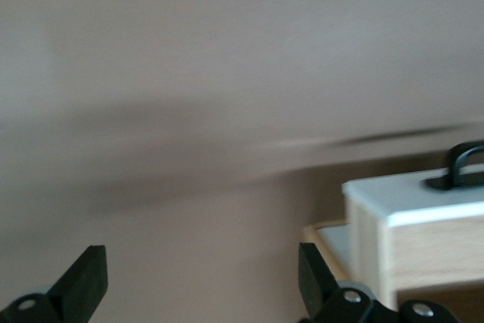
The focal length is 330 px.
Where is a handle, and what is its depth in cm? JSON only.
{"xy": [458, 154], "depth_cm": 28.9}
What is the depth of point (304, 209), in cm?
42.9
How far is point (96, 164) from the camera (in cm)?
39.8
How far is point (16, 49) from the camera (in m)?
0.37
